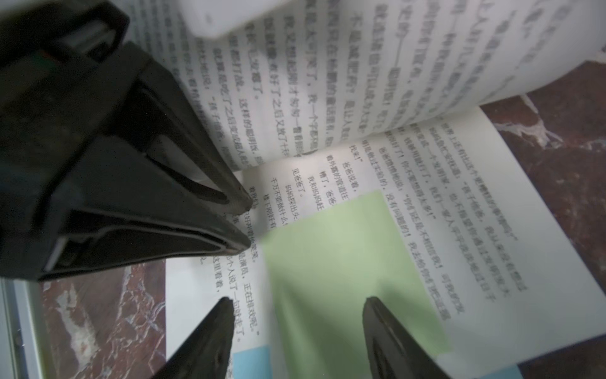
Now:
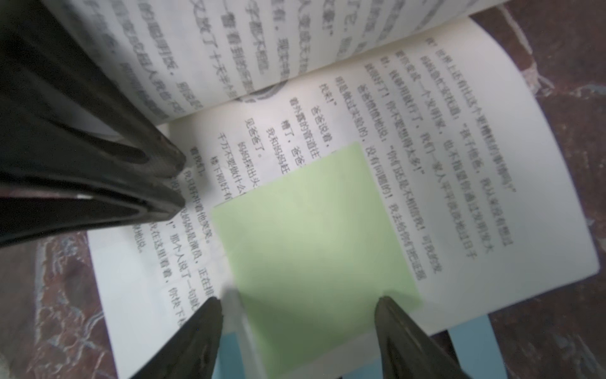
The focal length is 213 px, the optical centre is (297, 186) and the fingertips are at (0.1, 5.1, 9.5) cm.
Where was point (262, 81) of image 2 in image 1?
[311, 145]
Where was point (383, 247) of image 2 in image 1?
[406, 282]
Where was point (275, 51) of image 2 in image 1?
[324, 124]
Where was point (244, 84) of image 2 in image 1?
[297, 146]
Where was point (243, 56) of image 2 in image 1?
[300, 127]
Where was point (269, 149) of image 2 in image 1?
[309, 191]
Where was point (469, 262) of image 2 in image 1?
[490, 305]
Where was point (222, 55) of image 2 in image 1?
[286, 126]
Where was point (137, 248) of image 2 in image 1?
[199, 260]
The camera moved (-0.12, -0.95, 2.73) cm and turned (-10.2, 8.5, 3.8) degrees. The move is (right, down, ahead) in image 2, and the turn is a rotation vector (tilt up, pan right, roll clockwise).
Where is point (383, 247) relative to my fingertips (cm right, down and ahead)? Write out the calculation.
In image 1: (406, 282)
Lens distortion: small, but non-square pixels can throw off triangulation
Estimated depth: about 10.5 cm
Right of the camera: about 4.3 cm
Down from the camera: about 2.8 cm
From the fingertips = (right, down, depth) - fingertips = (4.3, 2.8, 10.5) - (0.1, 5.1, 9.5) = (4.2, -2.3, 1.0) cm
Between the fingers? no
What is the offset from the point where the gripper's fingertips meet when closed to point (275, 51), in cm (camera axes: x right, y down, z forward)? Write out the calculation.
In image 1: (324, 124)
Lens distortion: small, but non-square pixels can throw off triangulation
Estimated depth: about 8.0 cm
Right of the camera: about -0.8 cm
Down from the camera: about -4.7 cm
From the fingertips = (right, down, depth) - fingertips = (-0.8, -4.7, 8.0) - (0.1, 5.1, 9.5) = (-0.9, -9.8, -1.5) cm
Between the fingers? no
